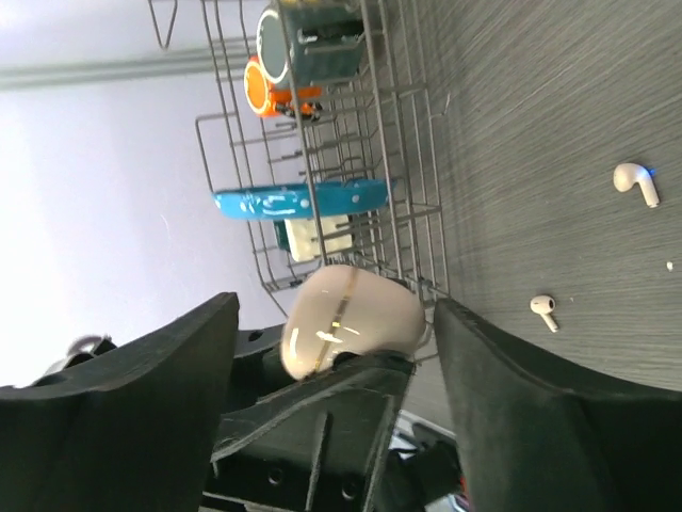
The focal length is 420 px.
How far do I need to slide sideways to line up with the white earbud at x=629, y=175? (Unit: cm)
Something like 18 centimeters right.
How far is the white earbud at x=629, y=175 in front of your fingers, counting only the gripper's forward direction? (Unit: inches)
Approx. 5 inches.
